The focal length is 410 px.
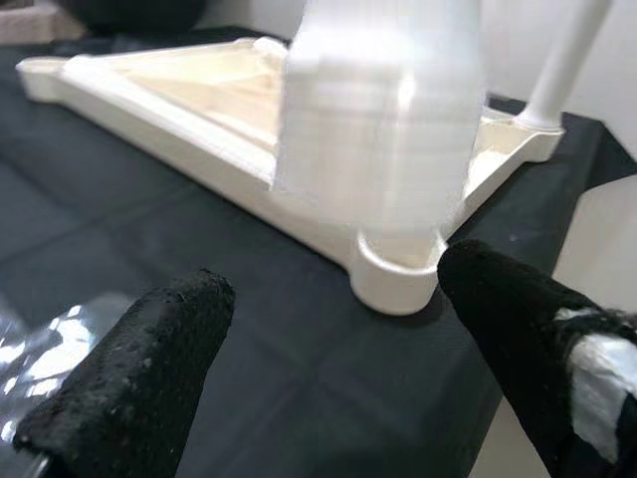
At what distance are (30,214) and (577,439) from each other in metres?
0.353

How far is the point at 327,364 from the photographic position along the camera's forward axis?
0.715 ft

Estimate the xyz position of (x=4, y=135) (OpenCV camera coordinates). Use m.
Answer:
(-0.312, -0.102, 0.396)

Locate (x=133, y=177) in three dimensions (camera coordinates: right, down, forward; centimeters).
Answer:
(-16.3, -5.3, 35.0)

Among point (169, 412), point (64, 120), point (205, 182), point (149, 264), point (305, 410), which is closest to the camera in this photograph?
point (169, 412)

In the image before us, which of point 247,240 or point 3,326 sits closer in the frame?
point 3,326

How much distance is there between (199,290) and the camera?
3.38 inches

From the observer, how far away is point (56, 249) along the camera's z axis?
0.889 ft

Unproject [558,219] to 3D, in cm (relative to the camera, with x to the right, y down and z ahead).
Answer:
(21.6, -1.7, 36.1)

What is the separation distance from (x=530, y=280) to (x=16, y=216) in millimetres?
344

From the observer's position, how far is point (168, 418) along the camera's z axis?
0.215 feet

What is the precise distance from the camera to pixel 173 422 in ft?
0.221

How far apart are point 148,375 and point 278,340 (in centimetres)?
17.1

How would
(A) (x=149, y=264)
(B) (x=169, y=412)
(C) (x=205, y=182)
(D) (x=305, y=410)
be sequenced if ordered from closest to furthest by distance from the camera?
(B) (x=169, y=412) → (D) (x=305, y=410) → (A) (x=149, y=264) → (C) (x=205, y=182)

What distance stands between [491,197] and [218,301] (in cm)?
34.1

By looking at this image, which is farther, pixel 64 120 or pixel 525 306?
pixel 64 120

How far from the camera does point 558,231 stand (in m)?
0.346

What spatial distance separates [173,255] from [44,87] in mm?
348

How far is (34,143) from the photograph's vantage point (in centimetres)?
38.7

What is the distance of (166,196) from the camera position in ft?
1.086

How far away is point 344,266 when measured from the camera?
0.277 meters

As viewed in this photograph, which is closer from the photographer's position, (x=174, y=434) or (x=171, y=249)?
(x=174, y=434)

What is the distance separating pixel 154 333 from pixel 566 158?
1.763 ft
